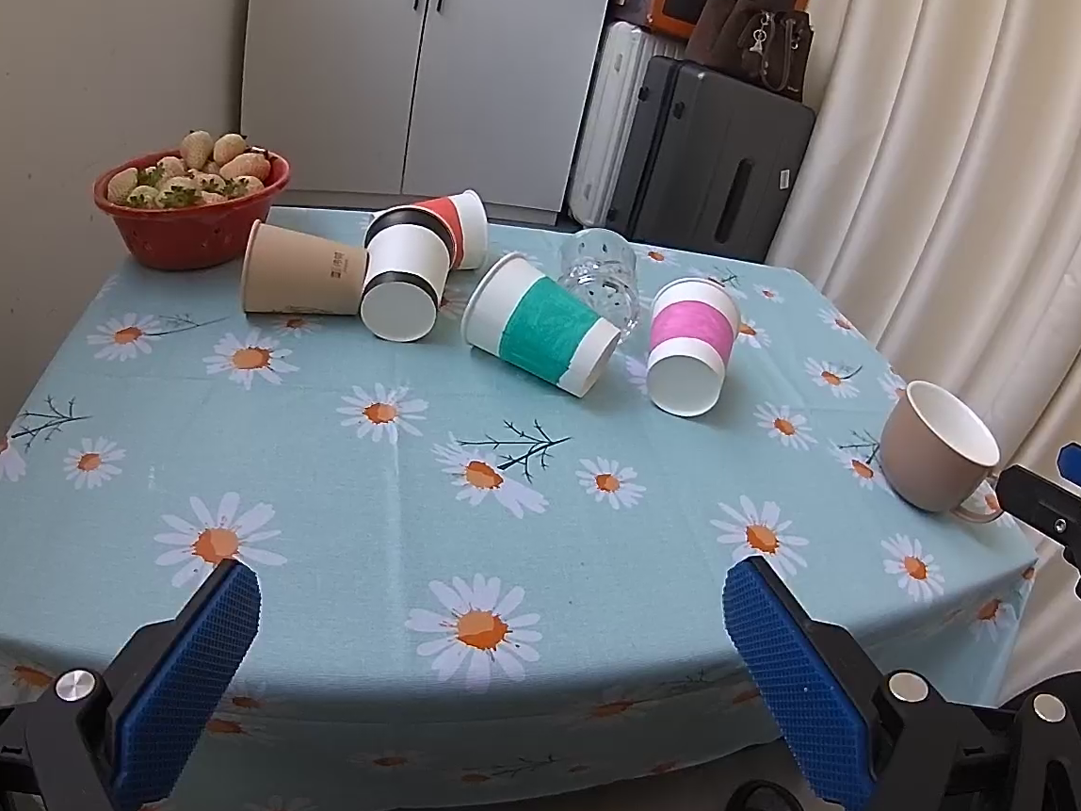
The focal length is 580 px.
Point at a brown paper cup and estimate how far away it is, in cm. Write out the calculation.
Position in the image: (296, 270)
Opposite edges: (296, 314), (309, 234)
Apparent size = sqrt((309 - 296)**2 + (314 - 234)**2) = 81 px
Physical size ~ 5.9 cm
Distance = focal length * physical size / apparent size = 580 * 5.9 / 81 = 42.2 cm
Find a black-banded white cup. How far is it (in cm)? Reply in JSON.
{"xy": [404, 283], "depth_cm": 38.5}
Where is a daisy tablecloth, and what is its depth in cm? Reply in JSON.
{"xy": [343, 490], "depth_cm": 30.3}
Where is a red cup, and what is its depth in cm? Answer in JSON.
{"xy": [453, 226], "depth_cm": 47.2}
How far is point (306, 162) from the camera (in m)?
1.574
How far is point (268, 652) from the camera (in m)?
0.222
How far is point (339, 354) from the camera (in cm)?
39.7
